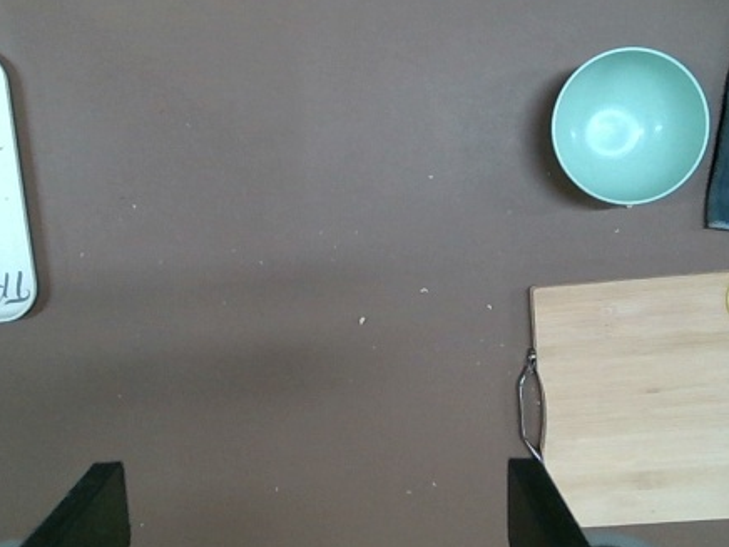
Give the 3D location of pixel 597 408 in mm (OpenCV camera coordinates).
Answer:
(221, 128, 622)

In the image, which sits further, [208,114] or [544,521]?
[208,114]

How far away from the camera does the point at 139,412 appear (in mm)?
654

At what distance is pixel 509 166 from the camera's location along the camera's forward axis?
1.992ft

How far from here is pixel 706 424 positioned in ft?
2.031

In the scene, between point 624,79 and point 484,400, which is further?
point 484,400

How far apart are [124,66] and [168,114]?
0.063 metres

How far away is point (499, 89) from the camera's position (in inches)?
23.53

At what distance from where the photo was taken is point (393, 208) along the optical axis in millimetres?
617

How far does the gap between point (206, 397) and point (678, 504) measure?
0.468 meters

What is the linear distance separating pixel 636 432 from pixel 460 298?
8.24 inches

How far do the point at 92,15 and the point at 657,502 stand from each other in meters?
0.716

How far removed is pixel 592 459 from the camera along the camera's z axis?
2.064ft

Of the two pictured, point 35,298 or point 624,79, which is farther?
point 35,298

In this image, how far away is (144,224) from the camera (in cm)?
62.9

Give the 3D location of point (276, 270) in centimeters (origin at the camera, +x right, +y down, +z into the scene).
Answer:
(-8.5, -0.4, 62.9)

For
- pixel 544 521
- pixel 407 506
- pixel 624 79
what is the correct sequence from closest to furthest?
pixel 544 521 → pixel 624 79 → pixel 407 506

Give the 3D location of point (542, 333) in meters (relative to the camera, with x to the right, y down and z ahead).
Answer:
(0.167, 0.056, 0.613)

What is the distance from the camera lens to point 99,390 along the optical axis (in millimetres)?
653

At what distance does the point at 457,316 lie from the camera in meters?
0.628

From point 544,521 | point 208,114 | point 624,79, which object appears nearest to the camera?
point 544,521

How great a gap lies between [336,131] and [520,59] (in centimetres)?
18.5

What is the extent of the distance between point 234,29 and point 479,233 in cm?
30.2
